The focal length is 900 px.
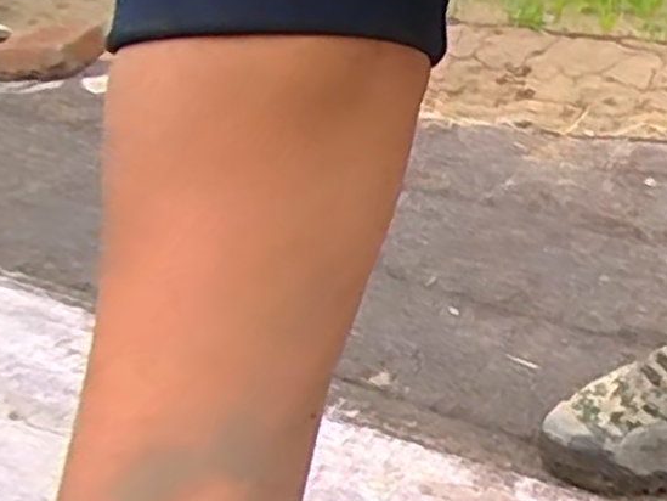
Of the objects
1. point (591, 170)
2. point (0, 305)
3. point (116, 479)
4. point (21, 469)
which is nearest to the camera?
point (116, 479)

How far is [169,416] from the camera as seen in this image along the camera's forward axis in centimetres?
21.8

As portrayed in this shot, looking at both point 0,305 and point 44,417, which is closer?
point 44,417

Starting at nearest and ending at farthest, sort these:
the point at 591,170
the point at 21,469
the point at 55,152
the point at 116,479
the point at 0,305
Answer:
the point at 116,479 < the point at 21,469 < the point at 0,305 < the point at 591,170 < the point at 55,152

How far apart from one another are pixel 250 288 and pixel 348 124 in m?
0.05

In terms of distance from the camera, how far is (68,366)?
0.72m

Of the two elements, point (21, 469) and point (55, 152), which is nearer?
point (21, 469)

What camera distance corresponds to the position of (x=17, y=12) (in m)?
1.91

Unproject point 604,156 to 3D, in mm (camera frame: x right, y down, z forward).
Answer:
(303, -105, 994)

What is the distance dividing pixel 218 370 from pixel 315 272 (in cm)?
3.4

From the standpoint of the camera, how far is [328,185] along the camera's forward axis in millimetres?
228

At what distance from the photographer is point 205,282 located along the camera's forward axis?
0.719ft

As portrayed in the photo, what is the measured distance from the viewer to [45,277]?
0.85m

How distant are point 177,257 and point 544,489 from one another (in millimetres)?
409

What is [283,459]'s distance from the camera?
0.23 m

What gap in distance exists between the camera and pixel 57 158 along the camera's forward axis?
1.08 metres

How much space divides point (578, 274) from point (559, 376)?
14.3 centimetres

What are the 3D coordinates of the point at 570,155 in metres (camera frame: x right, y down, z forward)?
(0.272, -0.109, 1.022)

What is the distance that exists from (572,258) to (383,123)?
1.996 feet

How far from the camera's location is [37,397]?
68.2 cm

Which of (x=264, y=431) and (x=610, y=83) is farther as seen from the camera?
(x=610, y=83)

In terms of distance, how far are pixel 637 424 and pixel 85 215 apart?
24.72 inches

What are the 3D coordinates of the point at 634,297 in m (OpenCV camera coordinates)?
(0.254, 0.040, 0.747)
